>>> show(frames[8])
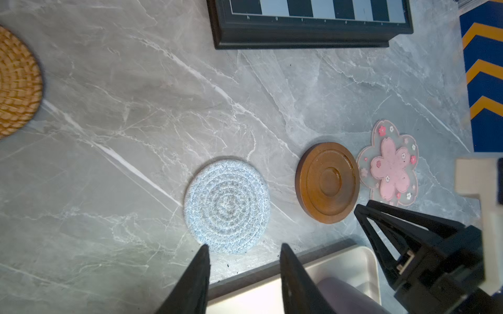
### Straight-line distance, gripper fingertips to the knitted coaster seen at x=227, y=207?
11.9 cm.

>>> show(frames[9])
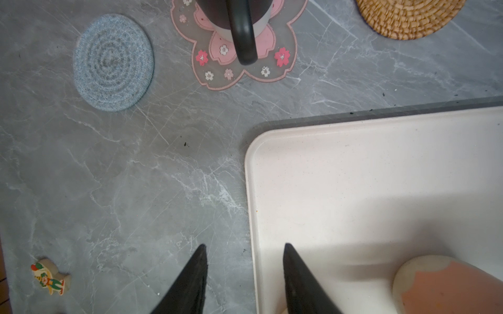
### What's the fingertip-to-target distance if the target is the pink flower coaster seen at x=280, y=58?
18.4 cm.

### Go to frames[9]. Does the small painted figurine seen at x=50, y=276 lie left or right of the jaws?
Left.

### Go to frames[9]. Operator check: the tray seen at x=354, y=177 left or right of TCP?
Right.

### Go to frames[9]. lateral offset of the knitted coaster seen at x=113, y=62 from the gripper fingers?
Left: 15.6 cm.

